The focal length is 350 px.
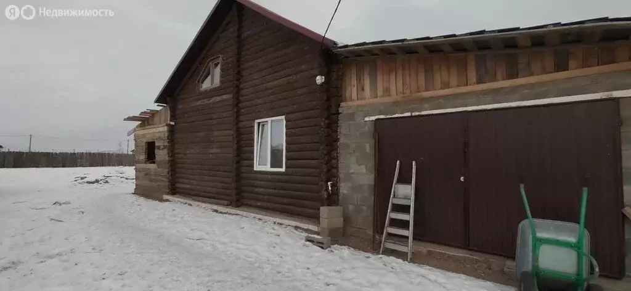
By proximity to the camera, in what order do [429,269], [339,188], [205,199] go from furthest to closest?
[205,199]
[339,188]
[429,269]

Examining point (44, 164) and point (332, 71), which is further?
point (44, 164)

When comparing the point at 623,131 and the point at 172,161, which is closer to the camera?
the point at 623,131

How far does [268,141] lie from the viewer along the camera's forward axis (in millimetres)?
9320

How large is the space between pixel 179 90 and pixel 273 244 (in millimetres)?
8906

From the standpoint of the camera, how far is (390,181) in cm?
643

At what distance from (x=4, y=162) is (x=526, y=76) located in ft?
131

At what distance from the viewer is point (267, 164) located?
932 centimetres

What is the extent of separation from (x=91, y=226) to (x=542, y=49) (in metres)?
9.79

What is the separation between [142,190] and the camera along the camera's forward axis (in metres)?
15.1

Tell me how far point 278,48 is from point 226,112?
284 cm

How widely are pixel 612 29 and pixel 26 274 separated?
8455 millimetres

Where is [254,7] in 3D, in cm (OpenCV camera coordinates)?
(-167, -375, 953)

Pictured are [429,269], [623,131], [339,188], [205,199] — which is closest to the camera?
[623,131]

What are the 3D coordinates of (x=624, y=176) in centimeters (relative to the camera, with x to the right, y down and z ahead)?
(373, 37, 422)

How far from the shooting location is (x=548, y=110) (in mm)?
4773

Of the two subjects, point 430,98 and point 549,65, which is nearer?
point 549,65

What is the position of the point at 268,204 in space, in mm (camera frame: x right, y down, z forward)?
(-1217, 1556, 9156)

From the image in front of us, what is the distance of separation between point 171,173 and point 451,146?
10745mm

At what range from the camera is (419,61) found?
6258 mm

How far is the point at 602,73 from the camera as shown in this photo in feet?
14.5

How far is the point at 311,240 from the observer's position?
6.61m

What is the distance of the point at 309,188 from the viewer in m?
8.12
